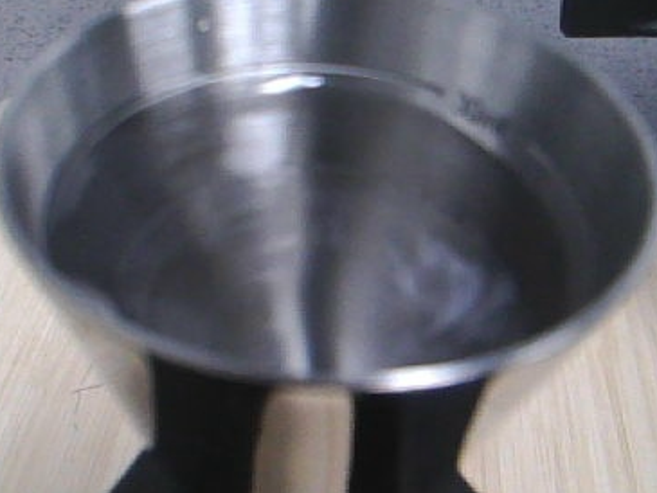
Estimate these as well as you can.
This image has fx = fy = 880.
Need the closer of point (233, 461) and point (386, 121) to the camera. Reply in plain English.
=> Point (233, 461) is nearer the lens.
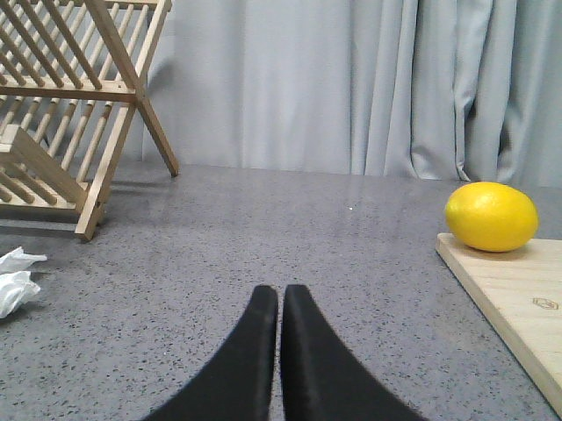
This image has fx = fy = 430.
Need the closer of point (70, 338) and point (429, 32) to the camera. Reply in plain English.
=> Point (70, 338) is nearer the lens.
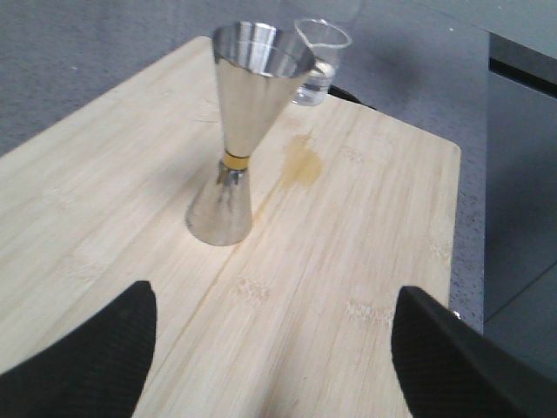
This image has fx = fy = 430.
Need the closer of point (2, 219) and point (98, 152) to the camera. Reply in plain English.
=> Point (2, 219) is nearer the lens.
